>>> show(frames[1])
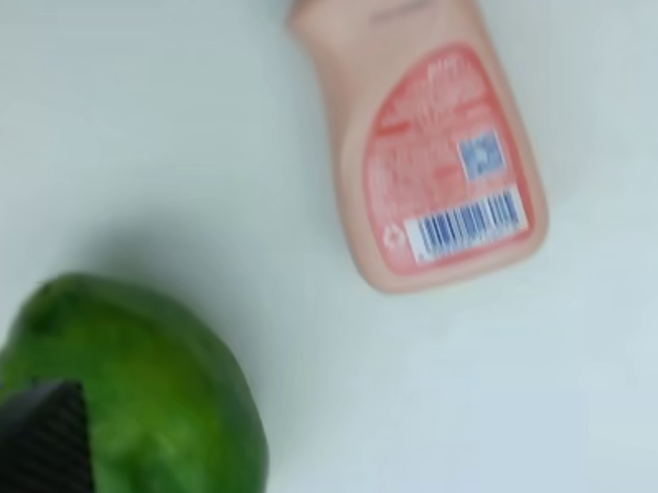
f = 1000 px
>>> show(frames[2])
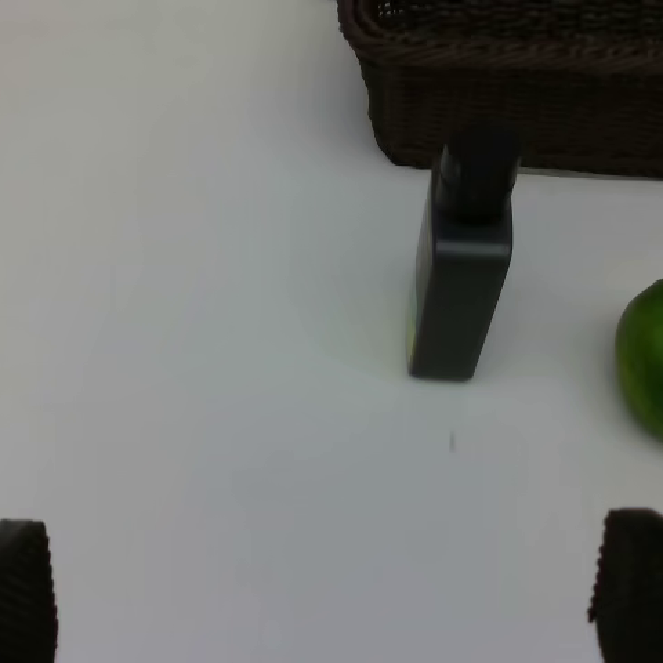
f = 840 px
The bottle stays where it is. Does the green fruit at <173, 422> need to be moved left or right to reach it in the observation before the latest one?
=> right
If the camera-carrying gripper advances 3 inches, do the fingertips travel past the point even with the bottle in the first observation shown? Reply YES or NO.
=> NO
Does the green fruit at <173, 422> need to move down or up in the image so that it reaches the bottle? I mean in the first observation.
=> up
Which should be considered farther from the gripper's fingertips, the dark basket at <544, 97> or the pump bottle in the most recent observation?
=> dark basket
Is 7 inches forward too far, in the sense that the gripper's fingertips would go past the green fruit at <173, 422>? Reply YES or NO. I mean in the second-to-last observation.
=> YES
